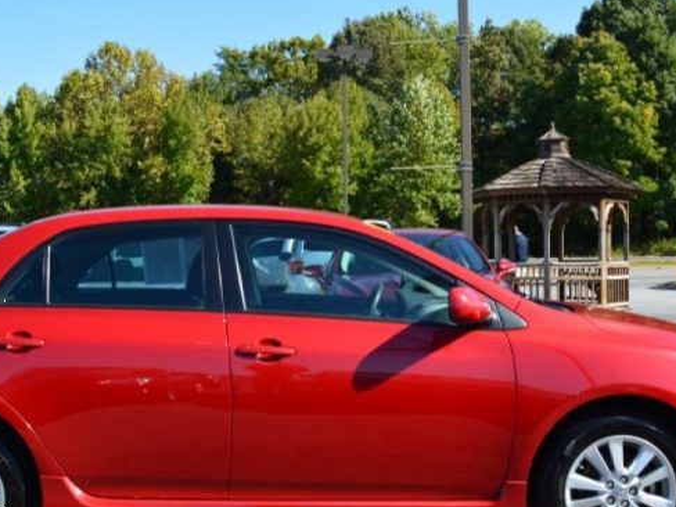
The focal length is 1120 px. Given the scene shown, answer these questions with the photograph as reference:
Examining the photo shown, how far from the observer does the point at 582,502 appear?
5.24 m

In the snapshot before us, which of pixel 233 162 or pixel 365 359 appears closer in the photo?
pixel 365 359

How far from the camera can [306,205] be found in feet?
188

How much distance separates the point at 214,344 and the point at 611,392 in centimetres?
182

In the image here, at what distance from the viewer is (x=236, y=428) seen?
5.06 m

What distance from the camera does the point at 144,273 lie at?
17.5 feet

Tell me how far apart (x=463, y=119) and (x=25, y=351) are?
1069cm

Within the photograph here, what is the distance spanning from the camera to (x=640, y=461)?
527cm

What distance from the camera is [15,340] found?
5082 mm

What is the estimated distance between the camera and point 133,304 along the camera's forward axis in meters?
5.22

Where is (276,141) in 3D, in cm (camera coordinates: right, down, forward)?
(-338, -611, 6120)

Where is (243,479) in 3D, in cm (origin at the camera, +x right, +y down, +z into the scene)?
(-43, 103, 510)

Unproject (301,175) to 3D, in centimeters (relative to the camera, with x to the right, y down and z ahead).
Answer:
(-196, -417, 5964)

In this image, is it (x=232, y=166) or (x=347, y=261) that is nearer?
(x=347, y=261)

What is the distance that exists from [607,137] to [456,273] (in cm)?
5503

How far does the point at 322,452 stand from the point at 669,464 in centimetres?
161

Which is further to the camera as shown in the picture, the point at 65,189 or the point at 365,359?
the point at 65,189

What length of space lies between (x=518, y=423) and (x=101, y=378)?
1.90m

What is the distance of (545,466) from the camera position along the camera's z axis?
5.22 m

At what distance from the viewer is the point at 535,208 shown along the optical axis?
913 inches

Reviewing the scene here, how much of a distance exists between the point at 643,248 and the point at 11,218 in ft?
112
